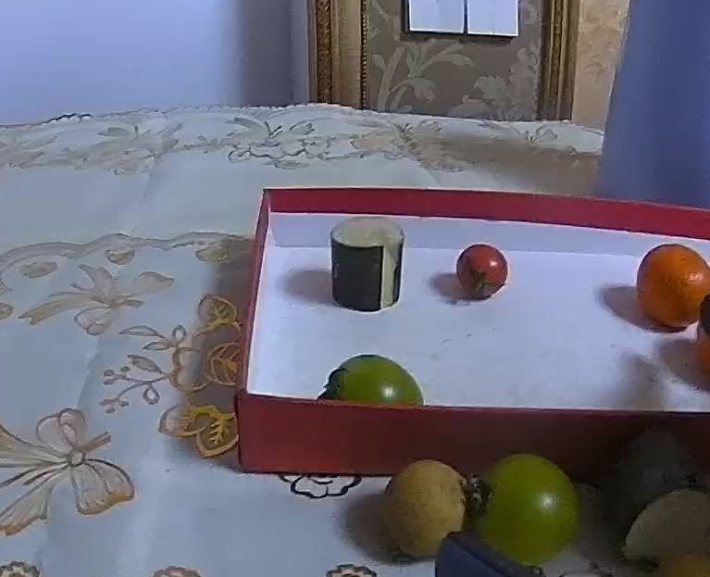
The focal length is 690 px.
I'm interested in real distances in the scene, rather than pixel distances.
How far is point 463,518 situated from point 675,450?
78 mm

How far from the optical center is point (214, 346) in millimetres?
301

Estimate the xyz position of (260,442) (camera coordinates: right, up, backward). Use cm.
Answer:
(-3.1, -5.1, -22.6)

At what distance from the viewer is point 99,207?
436mm

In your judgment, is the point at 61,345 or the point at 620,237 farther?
the point at 620,237

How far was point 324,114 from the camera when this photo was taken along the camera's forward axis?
0.662 metres

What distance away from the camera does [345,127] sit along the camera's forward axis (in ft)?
2.050

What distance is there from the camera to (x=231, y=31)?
921 millimetres

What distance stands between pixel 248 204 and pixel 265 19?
0.582 metres

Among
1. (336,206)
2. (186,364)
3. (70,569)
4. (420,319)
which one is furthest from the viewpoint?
(336,206)

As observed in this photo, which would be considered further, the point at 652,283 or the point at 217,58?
the point at 217,58

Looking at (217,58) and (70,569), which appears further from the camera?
(217,58)

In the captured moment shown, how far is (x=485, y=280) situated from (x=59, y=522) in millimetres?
224

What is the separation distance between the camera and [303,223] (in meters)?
0.385

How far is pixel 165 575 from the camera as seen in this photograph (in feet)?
0.626

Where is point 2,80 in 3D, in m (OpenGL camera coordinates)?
(-0.473, 0.305, -0.842)

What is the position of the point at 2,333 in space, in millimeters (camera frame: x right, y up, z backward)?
(-167, -19, -299)

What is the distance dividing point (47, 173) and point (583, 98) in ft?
2.832

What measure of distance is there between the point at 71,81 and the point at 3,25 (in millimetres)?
129

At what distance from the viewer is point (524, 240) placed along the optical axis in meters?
0.398

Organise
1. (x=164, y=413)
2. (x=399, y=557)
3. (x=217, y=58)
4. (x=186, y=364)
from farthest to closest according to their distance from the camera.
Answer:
1. (x=217, y=58)
2. (x=186, y=364)
3. (x=164, y=413)
4. (x=399, y=557)

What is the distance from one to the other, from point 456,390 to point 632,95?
297mm

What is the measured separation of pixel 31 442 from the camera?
9.28 inches
